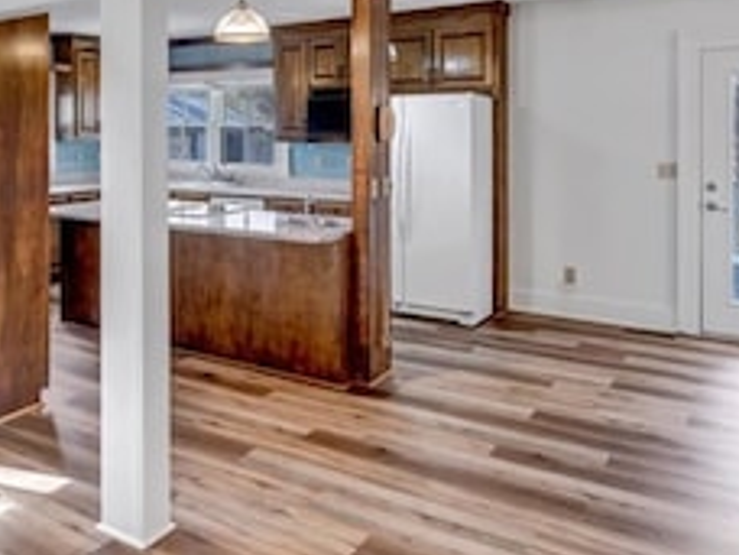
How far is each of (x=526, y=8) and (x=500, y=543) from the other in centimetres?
442

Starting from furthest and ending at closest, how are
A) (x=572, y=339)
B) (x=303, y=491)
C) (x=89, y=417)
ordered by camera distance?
(x=572, y=339) → (x=89, y=417) → (x=303, y=491)

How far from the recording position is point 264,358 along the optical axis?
5034 millimetres

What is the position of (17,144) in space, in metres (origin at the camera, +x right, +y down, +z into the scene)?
(-1.84, -0.68, 3.72)

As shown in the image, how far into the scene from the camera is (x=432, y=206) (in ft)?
19.4

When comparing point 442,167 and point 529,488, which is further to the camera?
point 442,167

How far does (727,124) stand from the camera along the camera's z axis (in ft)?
19.4

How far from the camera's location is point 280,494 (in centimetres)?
341

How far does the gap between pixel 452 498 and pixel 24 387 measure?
7.28ft

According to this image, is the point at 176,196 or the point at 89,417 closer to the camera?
the point at 89,417

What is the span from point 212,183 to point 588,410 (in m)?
4.54

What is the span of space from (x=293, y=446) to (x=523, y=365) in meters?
1.95

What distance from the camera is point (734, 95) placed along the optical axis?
5.87m

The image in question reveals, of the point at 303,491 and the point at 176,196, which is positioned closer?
the point at 303,491

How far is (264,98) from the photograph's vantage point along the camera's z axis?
771 centimetres

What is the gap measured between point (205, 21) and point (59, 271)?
8.12ft

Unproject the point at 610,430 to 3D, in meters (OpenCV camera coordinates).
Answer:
(1.09, 0.67, 4.36)

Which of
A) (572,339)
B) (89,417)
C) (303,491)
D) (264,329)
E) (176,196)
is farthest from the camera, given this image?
(176,196)

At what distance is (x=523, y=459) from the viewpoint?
394 cm

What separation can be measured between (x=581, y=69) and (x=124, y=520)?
4.79 m

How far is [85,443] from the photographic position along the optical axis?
3760 millimetres

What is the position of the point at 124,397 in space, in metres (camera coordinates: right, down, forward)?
(-0.91, 0.42, 2.84)

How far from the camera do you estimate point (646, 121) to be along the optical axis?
612 cm
